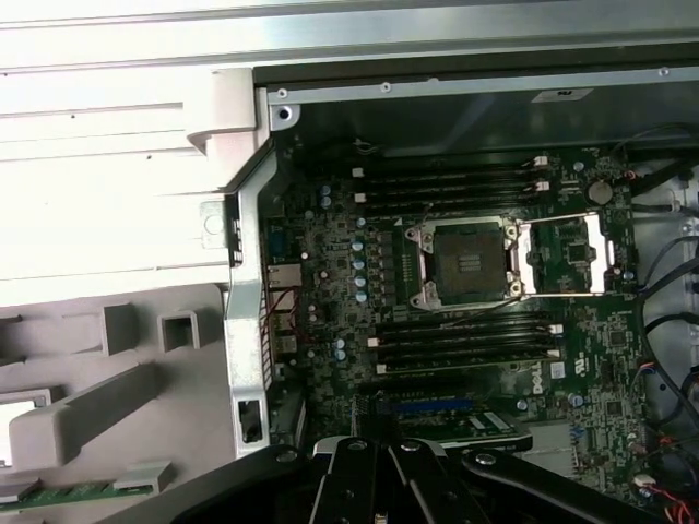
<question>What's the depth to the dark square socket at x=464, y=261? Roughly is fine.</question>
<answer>36 cm</answer>
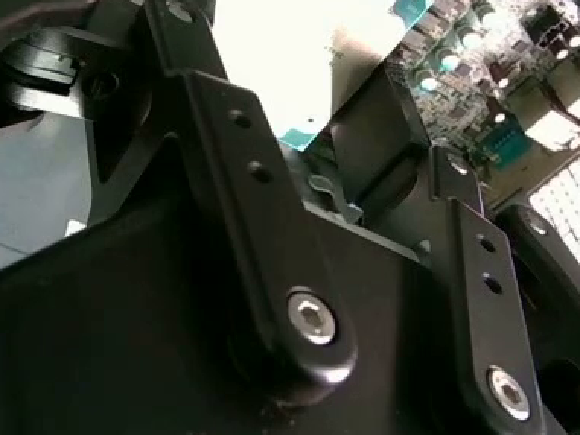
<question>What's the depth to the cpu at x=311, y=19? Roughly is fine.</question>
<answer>16 cm</answer>
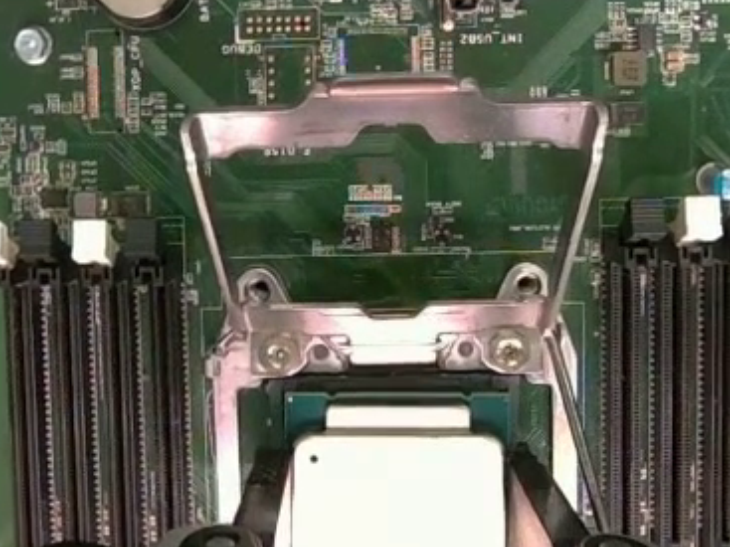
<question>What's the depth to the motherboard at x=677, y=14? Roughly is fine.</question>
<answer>16 cm</answer>
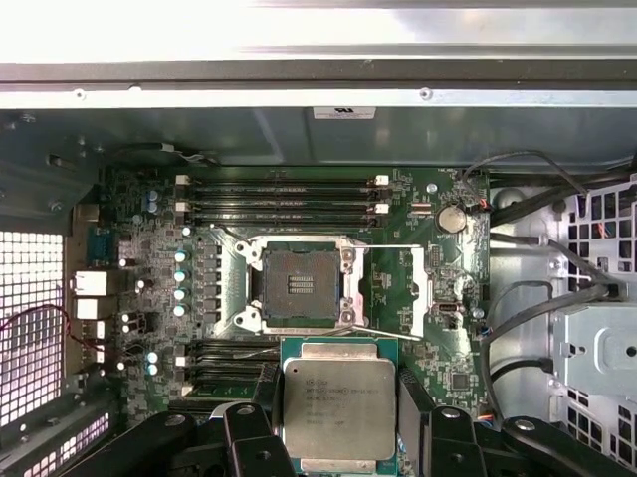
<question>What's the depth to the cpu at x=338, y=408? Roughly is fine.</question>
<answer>15 cm</answer>
